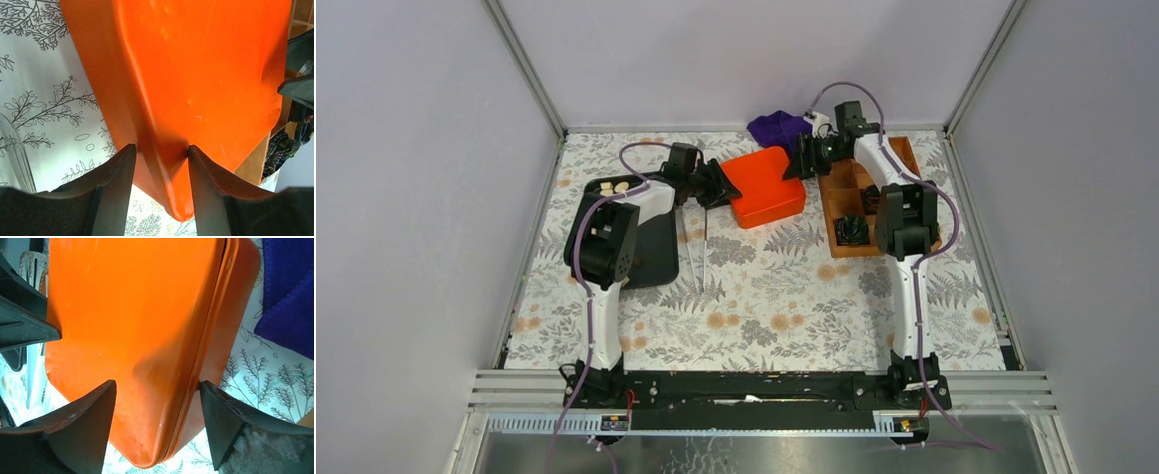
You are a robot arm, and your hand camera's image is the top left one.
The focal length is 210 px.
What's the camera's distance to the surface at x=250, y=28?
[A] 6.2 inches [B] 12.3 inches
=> [A] 6.2 inches
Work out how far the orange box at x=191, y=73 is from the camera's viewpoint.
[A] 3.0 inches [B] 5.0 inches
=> [B] 5.0 inches
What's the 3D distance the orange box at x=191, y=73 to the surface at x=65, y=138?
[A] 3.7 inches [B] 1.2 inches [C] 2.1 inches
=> [A] 3.7 inches
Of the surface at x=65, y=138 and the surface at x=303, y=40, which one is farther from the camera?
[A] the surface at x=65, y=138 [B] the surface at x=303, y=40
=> [B] the surface at x=303, y=40
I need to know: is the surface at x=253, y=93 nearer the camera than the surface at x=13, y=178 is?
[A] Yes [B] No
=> [B] No
